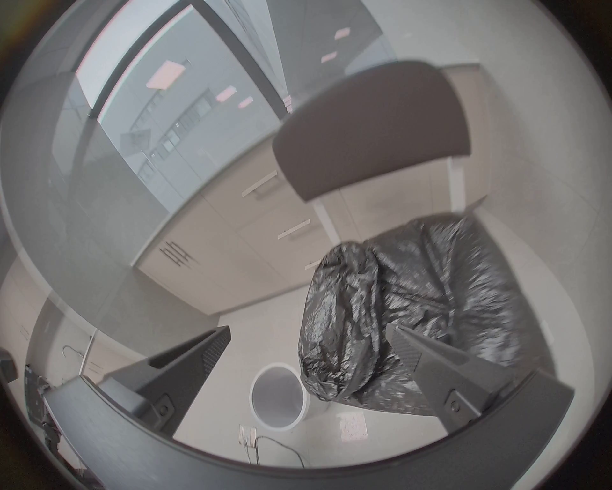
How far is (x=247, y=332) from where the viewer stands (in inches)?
38.17

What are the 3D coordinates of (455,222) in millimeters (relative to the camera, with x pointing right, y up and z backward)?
(278, 41, -237)

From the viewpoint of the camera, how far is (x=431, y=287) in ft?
0.75

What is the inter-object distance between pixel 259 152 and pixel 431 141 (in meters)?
0.47

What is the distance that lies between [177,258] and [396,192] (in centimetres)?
109.4

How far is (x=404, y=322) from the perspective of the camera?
22.3cm

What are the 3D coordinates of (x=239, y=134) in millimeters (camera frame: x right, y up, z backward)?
(-390, 653, -826)

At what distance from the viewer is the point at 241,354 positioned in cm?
86.7

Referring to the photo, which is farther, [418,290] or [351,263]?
[351,263]

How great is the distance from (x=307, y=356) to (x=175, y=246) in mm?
810

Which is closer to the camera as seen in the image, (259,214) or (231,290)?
(259,214)

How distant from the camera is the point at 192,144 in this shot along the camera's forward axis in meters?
0.76

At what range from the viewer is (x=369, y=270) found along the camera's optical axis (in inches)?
11.79

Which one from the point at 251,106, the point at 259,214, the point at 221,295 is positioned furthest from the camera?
the point at 221,295

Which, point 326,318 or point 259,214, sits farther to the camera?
point 259,214

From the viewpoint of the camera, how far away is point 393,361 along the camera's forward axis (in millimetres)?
182

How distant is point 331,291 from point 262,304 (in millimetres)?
891

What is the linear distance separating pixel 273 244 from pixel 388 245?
20.28 inches

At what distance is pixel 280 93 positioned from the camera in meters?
0.68

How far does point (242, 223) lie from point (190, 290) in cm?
67.0

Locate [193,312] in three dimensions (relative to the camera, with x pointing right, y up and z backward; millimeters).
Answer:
(-823, -503, -1025)

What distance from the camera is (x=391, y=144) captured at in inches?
9.84

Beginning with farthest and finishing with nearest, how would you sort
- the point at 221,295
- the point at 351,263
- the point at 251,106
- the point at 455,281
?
the point at 221,295 → the point at 251,106 → the point at 351,263 → the point at 455,281
